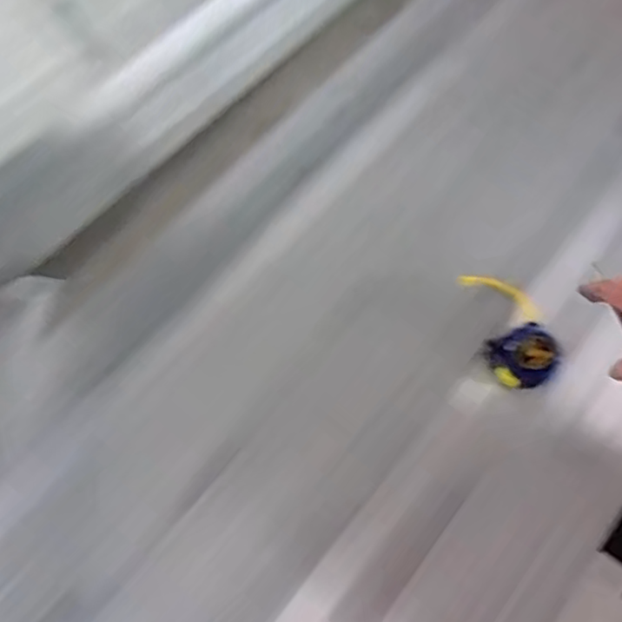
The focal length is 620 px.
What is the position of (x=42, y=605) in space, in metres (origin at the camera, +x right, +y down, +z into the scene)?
(-0.297, 0.326, 0.684)

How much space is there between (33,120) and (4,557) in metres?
0.92

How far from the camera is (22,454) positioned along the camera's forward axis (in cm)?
72.7

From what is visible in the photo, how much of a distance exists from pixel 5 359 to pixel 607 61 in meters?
0.86

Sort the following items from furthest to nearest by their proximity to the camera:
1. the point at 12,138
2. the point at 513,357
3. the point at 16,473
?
1. the point at 12,138
2. the point at 16,473
3. the point at 513,357

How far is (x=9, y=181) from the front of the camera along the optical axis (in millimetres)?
1296

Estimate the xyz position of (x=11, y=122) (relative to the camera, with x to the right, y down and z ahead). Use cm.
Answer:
(-60.4, -38.0, 125.0)

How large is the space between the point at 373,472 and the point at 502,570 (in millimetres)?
222

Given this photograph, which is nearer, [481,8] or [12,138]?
[481,8]

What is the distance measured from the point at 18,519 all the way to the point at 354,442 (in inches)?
18.41

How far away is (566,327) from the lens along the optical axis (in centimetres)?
101.0

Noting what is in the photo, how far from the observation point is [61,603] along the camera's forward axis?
70.0cm

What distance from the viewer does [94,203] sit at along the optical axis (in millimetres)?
1386

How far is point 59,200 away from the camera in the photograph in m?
1.35

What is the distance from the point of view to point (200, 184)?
1382 mm

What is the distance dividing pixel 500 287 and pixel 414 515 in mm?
400

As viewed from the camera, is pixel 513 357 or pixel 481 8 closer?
pixel 513 357

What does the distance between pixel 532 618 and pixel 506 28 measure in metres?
0.81

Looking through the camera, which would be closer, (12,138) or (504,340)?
(504,340)

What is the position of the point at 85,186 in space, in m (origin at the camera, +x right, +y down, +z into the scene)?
(-0.496, -0.274, 1.363)

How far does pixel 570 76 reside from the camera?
85.7 centimetres

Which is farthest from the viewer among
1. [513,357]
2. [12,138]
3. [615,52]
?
[12,138]

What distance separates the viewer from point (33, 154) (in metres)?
1.29
